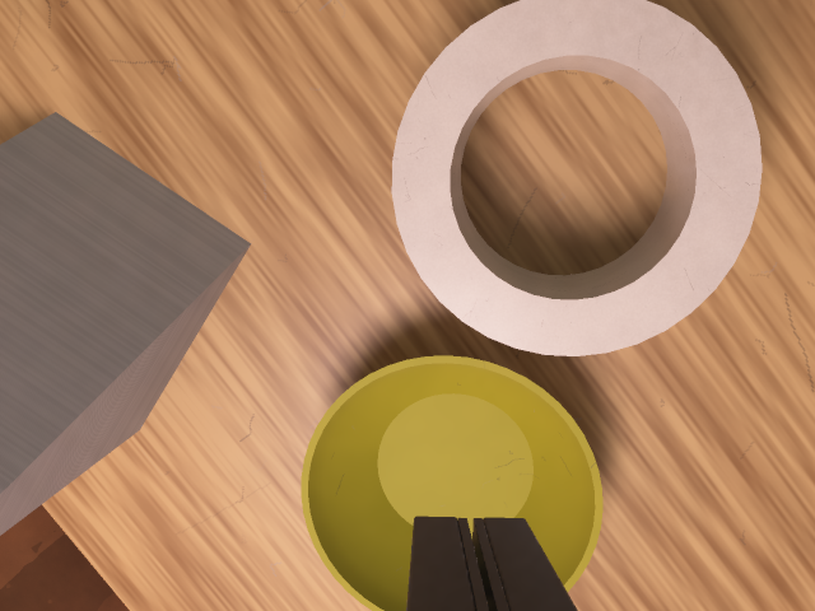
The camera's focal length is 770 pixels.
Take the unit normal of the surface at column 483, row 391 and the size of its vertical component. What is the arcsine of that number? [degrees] 41
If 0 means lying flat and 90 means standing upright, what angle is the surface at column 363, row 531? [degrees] 52
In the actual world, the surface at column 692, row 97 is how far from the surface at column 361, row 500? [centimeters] 19.6
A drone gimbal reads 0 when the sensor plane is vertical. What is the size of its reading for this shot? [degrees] 76
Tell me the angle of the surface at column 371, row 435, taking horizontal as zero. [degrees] 49
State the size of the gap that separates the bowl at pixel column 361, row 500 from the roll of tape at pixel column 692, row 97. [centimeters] 1.2
